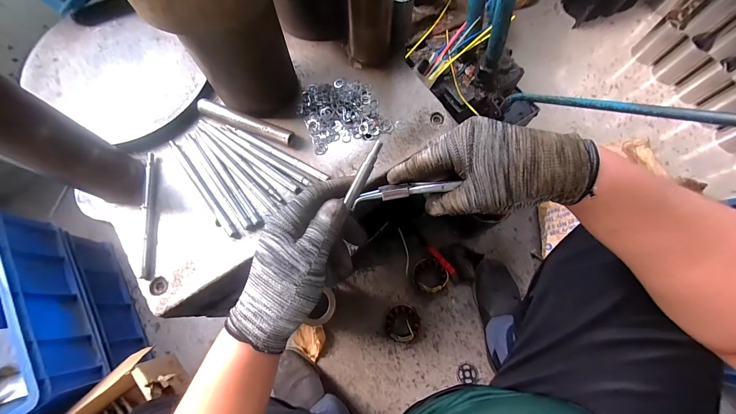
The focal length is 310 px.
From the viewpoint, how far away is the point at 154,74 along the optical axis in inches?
17.35

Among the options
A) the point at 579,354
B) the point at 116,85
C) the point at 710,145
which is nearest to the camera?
the point at 579,354

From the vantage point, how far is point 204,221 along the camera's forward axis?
394 mm

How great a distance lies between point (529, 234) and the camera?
2.745ft

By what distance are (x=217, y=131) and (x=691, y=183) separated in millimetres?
936

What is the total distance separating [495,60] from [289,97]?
34.0 centimetres

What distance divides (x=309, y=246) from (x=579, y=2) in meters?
1.28

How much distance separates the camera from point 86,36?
18.05 inches

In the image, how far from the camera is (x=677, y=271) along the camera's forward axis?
0.26m

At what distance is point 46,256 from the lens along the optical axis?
2.072 ft

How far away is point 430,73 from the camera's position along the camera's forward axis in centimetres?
55.0

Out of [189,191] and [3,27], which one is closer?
[189,191]

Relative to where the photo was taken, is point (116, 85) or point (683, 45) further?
point (683, 45)

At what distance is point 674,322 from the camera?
0.30 m

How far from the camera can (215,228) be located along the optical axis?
1.279 feet

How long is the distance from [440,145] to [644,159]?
0.63 metres

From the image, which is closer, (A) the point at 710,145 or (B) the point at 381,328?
(B) the point at 381,328

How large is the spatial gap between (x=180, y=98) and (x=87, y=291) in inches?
21.27

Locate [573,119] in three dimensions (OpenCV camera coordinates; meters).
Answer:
(0.630, -0.269, 0.949)

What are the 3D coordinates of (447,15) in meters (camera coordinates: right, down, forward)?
(0.161, -0.388, 0.627)

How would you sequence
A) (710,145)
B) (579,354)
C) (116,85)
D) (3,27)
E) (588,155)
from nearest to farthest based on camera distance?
(588,155) < (579,354) < (116,85) < (3,27) < (710,145)

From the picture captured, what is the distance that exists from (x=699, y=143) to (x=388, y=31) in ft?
3.54

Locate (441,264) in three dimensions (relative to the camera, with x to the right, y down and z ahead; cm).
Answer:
(18.5, 14.5, 77.7)
